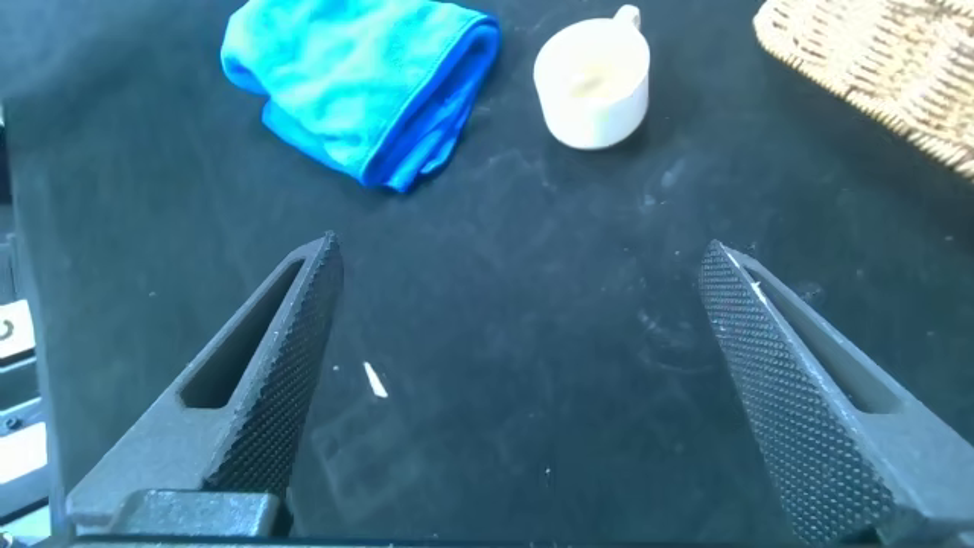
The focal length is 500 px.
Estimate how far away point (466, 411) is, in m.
0.234
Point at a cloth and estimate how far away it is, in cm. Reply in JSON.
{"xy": [367, 67], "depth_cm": 28.8}
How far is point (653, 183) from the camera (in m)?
0.248
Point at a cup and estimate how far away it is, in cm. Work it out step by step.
Position in the image: (594, 58)
Edges: (539, 97), (648, 67)
Span in pixels = √((648 - 539)² + (97 - 67)²) = 113 px
True span ≈ 5.3 cm
Depth = focal length · true span / span in pixels = 500 · 5.3 / 113 = 23.5 cm
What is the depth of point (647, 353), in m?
0.220
